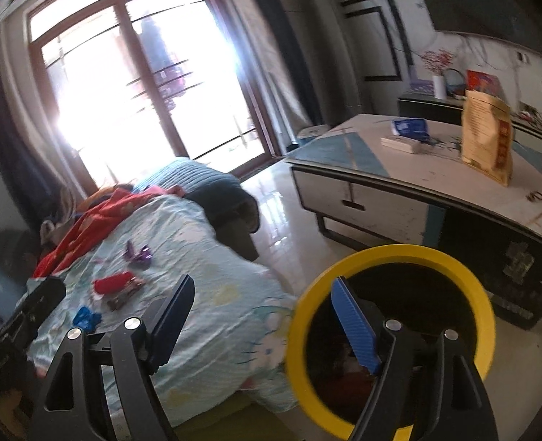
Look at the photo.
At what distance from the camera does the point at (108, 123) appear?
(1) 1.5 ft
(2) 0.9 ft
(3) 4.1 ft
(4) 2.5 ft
(3) 4.1 ft
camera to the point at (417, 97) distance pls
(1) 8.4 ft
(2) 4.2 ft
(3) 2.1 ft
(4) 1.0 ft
(2) 4.2 ft
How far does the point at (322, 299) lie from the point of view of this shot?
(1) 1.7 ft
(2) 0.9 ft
(2) 0.9 ft
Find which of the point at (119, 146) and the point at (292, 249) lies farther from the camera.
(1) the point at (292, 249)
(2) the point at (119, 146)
(2) the point at (119, 146)
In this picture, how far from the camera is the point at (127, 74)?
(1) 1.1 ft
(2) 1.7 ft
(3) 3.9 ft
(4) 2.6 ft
(3) 3.9 ft
